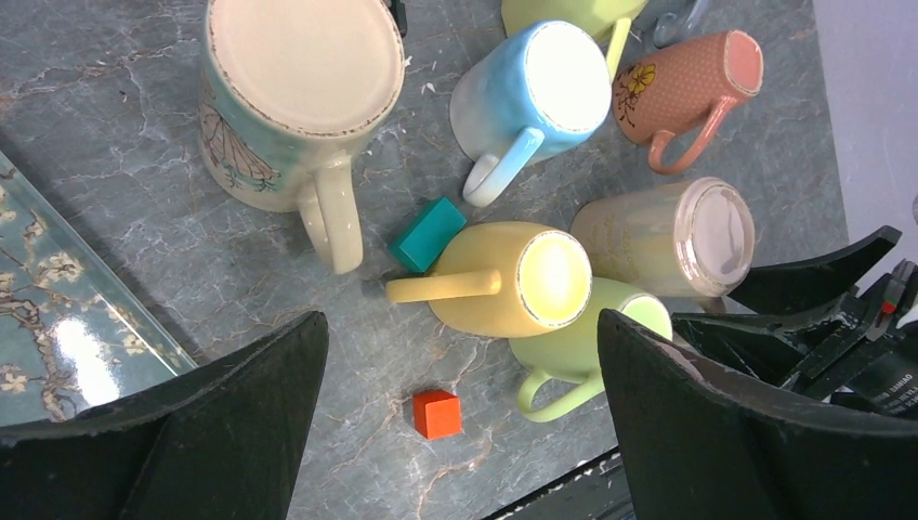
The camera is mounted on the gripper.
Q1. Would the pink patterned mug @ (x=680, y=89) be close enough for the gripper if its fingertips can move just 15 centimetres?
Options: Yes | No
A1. No

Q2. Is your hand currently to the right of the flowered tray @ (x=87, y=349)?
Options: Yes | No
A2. Yes

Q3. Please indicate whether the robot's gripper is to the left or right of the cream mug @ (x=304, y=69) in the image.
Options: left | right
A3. right

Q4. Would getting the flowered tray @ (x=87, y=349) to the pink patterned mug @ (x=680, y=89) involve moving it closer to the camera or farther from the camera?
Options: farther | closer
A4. farther

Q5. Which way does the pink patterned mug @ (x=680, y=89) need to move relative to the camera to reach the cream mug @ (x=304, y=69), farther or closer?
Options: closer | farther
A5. closer

